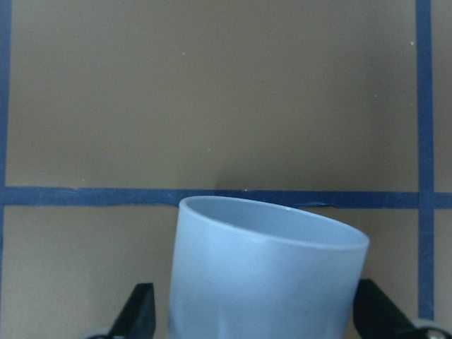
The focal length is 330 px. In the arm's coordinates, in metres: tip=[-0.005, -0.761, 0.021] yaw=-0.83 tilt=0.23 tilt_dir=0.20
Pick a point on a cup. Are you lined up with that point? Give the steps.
Cup: at (268, 282)
Going straight down, the gripper lands at: (251, 288)
Offset right in the image ≈ -0.003 m
Offset up in the image ≈ 0.015 m
Image right, in the arm's axes = (cos(yaw), sin(yaw)) = (cos(-0.83), sin(-0.83)) = (0.675, -0.738)
Image up, in the arm's axes = (-sin(yaw), cos(yaw)) = (0.738, 0.675)
Move = offset right × image right + offset up × image up = -0.003 × (0.675, -0.738) + 0.015 × (0.738, 0.675) = (0.009, 0.012) m
Target = tip + move = (-0.005, -0.761) + (0.009, 0.012) = (0.004, -0.749) m
Length of the move = √(0.009² + 0.012²) = 0.015 m
Lined up (within 0.02 m)? 0.015 < 0.02, so yes
